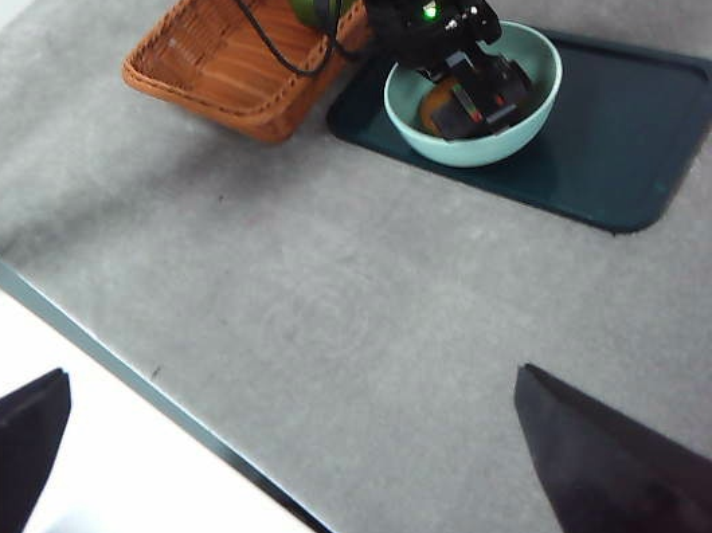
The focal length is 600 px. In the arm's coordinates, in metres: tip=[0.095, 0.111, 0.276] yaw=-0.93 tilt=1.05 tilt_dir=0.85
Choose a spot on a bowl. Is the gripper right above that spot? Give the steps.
Bowl: pixel (521, 43)
Where the gripper would land: below the image
Gap right in the image ≈ 0.105 m
Gap up in the image ≈ 0.333 m
Image right, in the arm's axes = (cos(yaw), sin(yaw)) = (cos(-0.93), sin(-0.93)) = (0.598, -0.802)
Image up, in the arm's axes = (-sin(yaw), cos(yaw)) = (0.802, 0.598)
Move = gap right × image right + gap up × image up = 0.105 × (0.598, -0.802) + 0.333 × (0.802, 0.598) = (0.330, 0.115) m
Target = tip + move = (0.095, 0.111) + (0.330, 0.115) = (0.425, 0.226) m
Length of the move = √(0.330² + 0.115²) = 0.349 m
Lined up (within 0.02 m)? 0.349 ≥ 0.02, so no
